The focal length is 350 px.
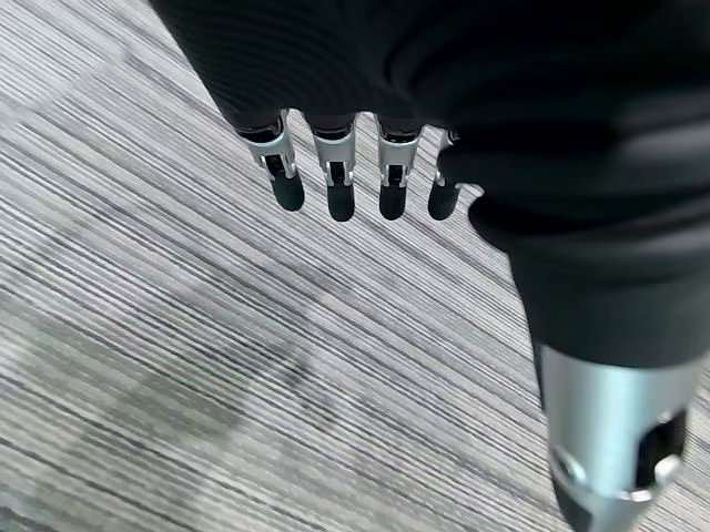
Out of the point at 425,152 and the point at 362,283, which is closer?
the point at 362,283

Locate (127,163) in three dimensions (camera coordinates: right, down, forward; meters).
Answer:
(-0.166, -0.087, 0.246)

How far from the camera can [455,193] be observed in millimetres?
171

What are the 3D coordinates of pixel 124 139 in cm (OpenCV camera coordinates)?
(-17.2, -10.7, 25.3)

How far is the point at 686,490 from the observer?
0.337 metres

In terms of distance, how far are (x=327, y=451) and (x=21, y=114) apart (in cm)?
30.4

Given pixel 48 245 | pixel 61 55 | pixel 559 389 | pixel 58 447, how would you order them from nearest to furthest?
pixel 559 389 < pixel 58 447 < pixel 48 245 < pixel 61 55

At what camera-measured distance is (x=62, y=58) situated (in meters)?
0.259

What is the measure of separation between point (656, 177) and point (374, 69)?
5.0 cm

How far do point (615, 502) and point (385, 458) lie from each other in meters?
0.177

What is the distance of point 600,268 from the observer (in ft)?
0.177

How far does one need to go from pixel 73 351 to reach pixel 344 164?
0.596 ft

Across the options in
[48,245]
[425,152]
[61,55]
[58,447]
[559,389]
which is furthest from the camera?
[425,152]

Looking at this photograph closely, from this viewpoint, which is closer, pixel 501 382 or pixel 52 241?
pixel 52 241

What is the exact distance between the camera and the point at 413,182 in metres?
0.346

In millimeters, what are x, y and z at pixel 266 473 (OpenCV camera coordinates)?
(-56, 111, 205)

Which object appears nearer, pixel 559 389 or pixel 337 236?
pixel 559 389

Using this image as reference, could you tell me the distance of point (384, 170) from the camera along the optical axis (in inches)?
6.21

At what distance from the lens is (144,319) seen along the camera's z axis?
213 millimetres

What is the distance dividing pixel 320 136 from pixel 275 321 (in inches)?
5.53

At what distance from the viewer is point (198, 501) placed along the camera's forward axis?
0.188m

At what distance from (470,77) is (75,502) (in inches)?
9.43

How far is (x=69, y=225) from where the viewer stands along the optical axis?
8.55 inches
